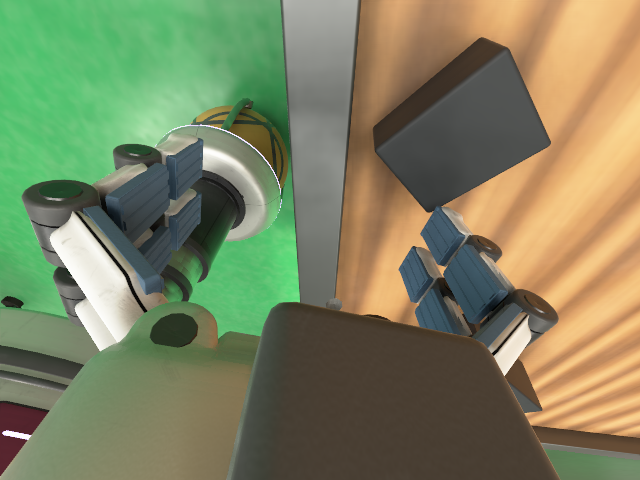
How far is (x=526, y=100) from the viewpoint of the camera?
0.11 metres

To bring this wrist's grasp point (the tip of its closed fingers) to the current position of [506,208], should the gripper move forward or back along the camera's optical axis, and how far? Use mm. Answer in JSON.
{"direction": "forward", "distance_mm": 29}

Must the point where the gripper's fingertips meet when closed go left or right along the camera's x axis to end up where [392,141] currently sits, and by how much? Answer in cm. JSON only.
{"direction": "right", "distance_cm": 3.6}

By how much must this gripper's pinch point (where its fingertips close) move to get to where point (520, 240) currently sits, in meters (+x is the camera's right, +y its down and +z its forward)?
(0.145, 0.015, 0.045)

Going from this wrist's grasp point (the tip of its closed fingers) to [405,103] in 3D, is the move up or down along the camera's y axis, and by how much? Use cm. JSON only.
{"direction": "up", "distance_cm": 5.3}

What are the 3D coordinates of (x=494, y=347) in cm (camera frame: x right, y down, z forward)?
(4.6, 2.8, 7.2)

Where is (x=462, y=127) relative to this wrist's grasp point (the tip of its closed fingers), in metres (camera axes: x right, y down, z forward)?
(0.064, -0.034, -0.031)

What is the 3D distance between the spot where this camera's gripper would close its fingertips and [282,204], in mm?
1091

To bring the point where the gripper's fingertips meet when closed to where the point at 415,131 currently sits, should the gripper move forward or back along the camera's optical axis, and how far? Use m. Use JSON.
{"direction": "back", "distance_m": 0.028}

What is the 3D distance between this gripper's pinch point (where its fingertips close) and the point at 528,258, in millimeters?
171

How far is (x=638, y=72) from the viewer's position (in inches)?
4.84

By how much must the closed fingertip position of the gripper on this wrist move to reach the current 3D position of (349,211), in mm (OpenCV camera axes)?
(23, -5, 43)

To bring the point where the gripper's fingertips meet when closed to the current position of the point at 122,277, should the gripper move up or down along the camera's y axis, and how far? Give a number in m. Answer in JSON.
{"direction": "down", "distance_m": 0.023}

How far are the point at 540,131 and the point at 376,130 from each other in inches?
2.77

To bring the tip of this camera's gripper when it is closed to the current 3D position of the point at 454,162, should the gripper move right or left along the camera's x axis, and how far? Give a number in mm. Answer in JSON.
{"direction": "right", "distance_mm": 66}

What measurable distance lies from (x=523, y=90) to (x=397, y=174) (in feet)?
0.19

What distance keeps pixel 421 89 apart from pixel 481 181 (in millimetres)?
53

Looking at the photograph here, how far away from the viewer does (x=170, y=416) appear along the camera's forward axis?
0.04 m

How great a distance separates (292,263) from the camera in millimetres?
1484

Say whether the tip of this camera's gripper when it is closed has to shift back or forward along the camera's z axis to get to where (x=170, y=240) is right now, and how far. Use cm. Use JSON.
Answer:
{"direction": "back", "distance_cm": 2.3}
